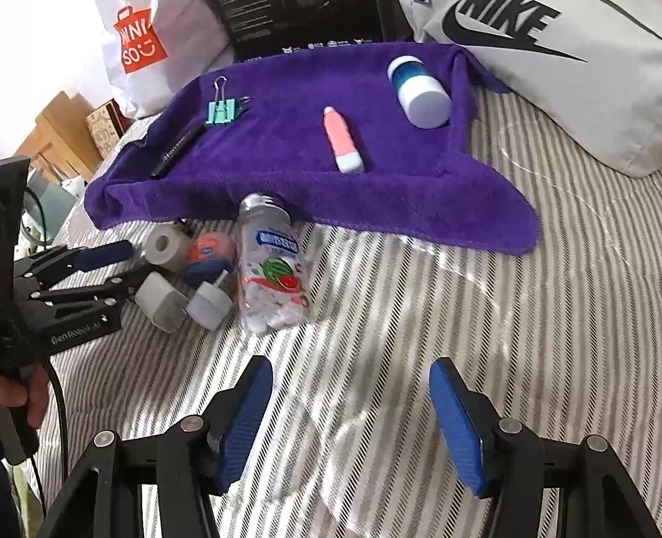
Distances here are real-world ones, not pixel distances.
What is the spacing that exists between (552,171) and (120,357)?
344 mm

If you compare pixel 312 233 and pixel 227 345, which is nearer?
pixel 227 345

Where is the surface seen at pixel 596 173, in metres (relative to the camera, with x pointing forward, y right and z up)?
(0.166, 0.197, 0.075)

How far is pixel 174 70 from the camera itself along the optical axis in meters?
0.336

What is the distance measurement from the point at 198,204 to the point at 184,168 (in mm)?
89

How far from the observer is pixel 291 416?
0.145 meters

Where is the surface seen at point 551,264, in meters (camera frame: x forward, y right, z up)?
(0.146, 0.123, 0.004)

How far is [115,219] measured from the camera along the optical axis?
0.907ft

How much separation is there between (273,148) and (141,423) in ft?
0.761

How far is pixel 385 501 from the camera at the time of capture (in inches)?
4.40

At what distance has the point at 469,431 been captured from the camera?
7.0 centimetres

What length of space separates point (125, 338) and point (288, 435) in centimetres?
15.2

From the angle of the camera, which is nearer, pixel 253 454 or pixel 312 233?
pixel 253 454

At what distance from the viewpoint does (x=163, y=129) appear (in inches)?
11.85

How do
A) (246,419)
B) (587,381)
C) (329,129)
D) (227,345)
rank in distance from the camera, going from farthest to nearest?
(329,129)
(227,345)
(587,381)
(246,419)

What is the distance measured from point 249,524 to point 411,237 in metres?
0.183

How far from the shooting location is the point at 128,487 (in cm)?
5.3

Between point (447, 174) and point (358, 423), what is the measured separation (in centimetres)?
12.9

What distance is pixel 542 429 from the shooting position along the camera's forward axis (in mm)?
108

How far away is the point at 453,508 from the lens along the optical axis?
0.102 metres

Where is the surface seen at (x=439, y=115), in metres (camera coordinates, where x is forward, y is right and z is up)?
(0.205, 0.079, 0.115)

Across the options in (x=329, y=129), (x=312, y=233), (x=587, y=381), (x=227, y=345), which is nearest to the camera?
(x=587, y=381)

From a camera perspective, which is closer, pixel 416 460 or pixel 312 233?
pixel 416 460
